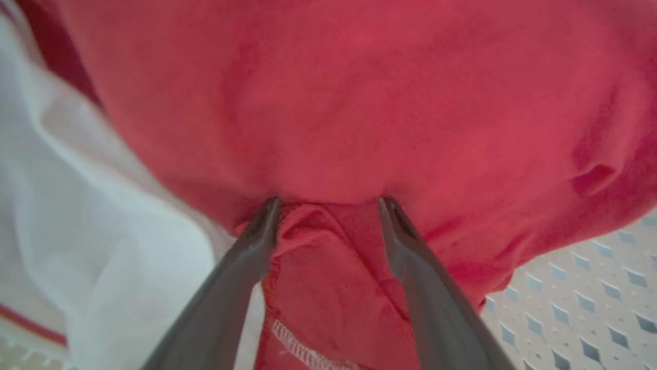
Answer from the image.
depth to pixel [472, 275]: 12.6 cm
